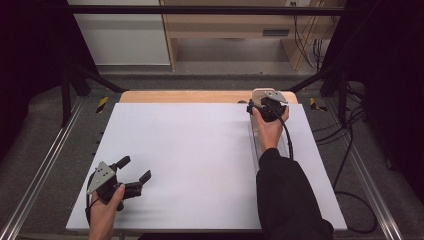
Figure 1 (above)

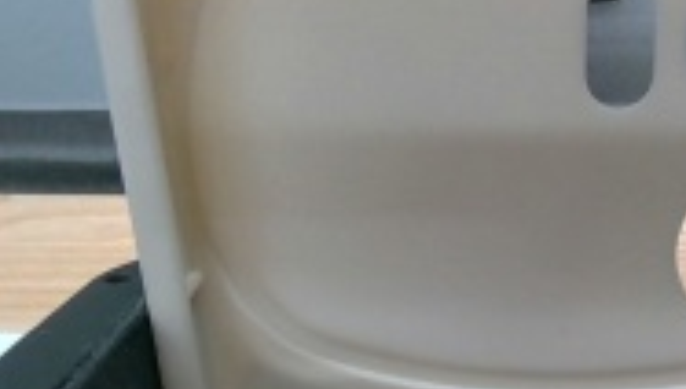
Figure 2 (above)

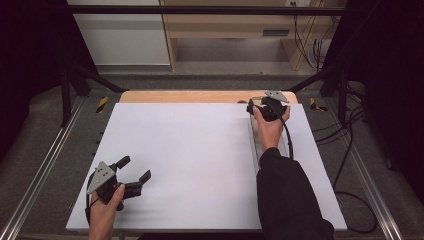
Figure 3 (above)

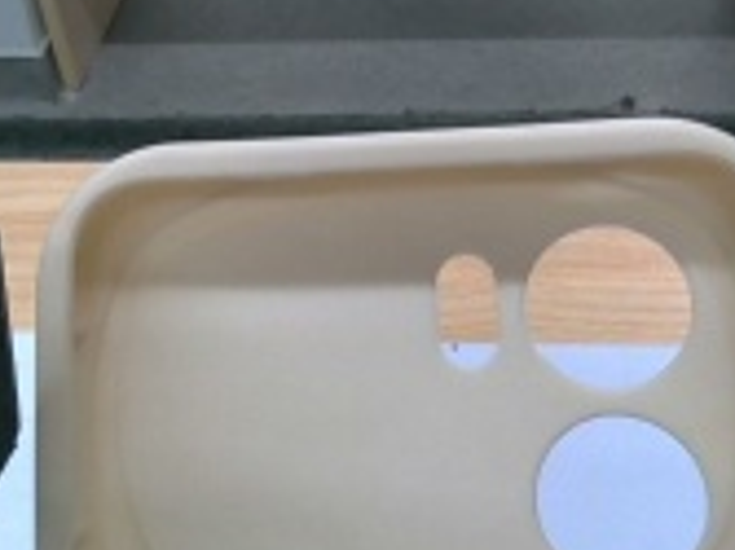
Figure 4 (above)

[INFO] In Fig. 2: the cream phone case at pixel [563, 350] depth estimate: 82 mm.
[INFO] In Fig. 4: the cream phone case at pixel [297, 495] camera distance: 107 mm.
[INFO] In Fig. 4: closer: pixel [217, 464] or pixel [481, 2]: Pixel [217, 464].
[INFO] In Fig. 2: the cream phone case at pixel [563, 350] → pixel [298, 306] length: 29 mm.
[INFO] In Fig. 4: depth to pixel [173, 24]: 1604 mm.
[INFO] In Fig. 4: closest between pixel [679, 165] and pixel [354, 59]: Pixel [679, 165].
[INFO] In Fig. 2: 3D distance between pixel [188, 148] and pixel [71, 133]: 1572 mm.
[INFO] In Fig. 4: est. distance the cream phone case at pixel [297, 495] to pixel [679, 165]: 55 mm.
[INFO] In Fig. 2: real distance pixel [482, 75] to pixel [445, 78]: 4 mm.
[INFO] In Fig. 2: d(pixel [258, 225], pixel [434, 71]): 25 mm.
